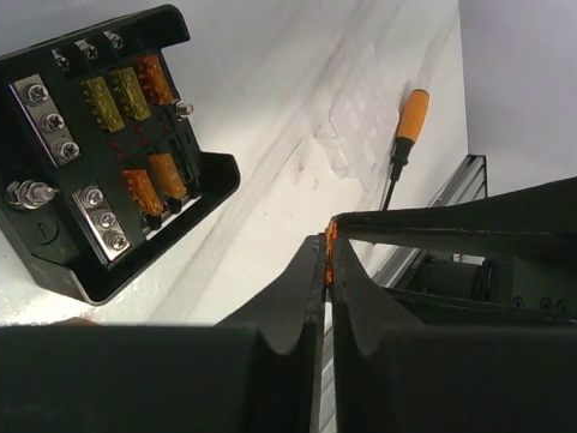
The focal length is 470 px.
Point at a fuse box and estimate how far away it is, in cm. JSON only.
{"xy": [71, 137], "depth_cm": 15.7}
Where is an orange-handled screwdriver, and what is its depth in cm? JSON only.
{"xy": [415, 110], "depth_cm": 45.1}
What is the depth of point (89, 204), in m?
0.162
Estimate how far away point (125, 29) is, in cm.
17.3
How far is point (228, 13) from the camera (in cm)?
25.3
